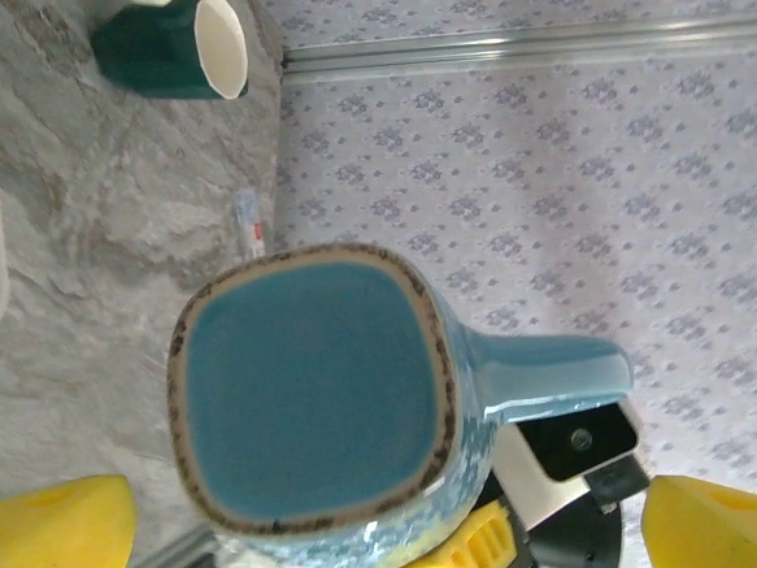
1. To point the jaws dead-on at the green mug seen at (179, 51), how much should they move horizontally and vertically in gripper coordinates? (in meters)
left 0.169 m, then up 0.086 m
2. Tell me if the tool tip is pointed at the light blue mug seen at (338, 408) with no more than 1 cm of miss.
no
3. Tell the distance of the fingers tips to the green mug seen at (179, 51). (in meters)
0.435 m
